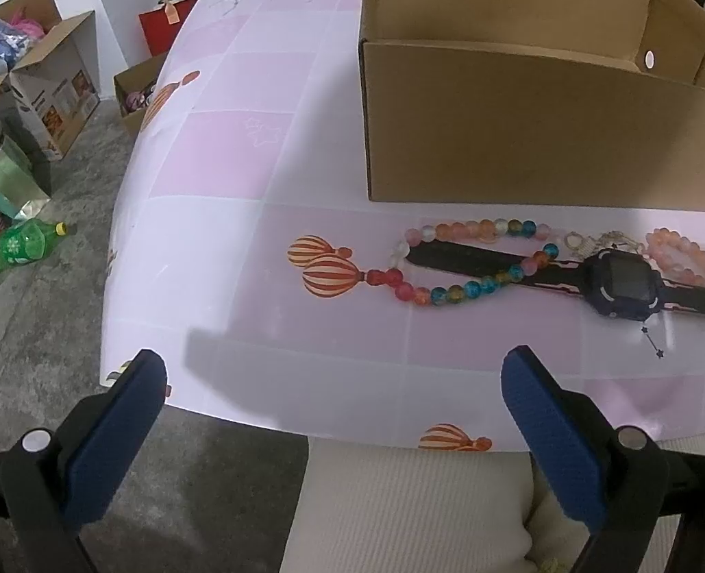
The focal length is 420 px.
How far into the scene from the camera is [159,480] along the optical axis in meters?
0.621

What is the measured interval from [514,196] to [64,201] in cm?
112.6

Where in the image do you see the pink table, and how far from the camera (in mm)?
(264, 144), 299 mm

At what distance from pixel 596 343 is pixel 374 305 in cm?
13.1

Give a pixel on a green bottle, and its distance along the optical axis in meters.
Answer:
[17,244], 0.784 meters

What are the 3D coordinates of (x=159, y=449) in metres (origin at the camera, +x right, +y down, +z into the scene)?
(-0.333, 0.297, 0.648)

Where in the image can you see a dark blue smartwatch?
(616, 285)

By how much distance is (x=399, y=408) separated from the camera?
20.8 centimetres

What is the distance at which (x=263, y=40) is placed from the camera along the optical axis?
1.254 ft

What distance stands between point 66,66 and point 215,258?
1.220 metres

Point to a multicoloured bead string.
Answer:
(472,288)

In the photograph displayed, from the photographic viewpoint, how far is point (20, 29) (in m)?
0.753

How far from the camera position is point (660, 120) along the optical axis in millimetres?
175

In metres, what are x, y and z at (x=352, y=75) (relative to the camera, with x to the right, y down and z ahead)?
(0.001, -0.184, 0.336)

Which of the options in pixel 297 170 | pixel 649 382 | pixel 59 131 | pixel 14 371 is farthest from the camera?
pixel 59 131

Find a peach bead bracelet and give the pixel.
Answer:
[678, 251]

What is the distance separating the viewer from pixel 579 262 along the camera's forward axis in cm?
23.1

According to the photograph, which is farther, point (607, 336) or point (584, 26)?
point (584, 26)

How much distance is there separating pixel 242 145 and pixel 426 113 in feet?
0.532

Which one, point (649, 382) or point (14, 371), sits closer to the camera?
point (649, 382)

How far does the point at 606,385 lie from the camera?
201mm

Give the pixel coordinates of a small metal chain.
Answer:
[599, 240]

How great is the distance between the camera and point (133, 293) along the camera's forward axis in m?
0.249
